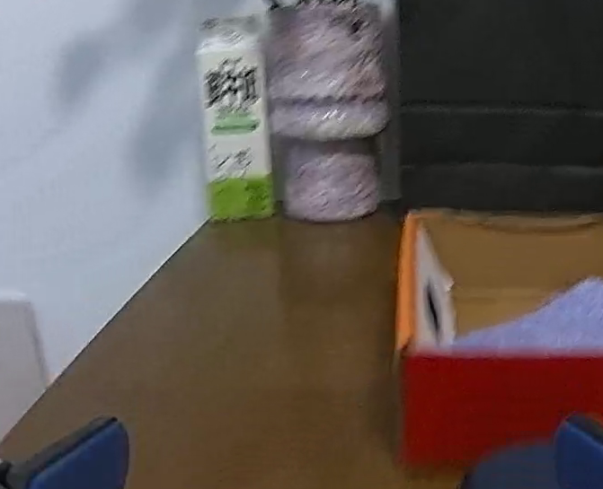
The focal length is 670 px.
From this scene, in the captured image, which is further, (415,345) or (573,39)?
(573,39)

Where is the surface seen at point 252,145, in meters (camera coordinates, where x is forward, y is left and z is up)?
(0.775, 0.058, 0.115)

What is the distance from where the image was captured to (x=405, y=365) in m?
0.300

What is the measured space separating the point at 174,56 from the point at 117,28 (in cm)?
9.5

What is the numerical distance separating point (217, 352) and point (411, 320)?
191 mm

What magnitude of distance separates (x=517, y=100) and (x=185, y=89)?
1.407 feet

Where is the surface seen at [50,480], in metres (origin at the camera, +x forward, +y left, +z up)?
(0.108, 0.045, -0.041)

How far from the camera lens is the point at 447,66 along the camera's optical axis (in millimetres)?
695

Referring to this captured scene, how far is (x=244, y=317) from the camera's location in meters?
0.532

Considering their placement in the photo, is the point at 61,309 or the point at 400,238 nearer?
the point at 400,238

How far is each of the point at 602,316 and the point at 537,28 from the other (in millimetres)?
357

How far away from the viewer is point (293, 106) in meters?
0.730

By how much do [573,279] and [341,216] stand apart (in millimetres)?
316

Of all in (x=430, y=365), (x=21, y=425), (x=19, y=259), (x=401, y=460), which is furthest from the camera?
(x=19, y=259)

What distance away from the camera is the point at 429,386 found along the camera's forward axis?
0.301m

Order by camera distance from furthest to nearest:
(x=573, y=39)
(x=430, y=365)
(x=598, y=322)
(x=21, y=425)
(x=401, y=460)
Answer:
(x=573, y=39), (x=598, y=322), (x=21, y=425), (x=401, y=460), (x=430, y=365)

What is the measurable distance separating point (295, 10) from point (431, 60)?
0.157m

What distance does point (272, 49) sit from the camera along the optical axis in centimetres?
73.0

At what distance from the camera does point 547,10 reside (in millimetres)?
654

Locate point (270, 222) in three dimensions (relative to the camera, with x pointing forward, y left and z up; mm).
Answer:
(769, 36, 26)

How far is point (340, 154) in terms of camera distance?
0.744 m

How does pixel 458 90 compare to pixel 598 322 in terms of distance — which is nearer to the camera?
pixel 598 322

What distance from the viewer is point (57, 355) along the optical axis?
104.3 cm
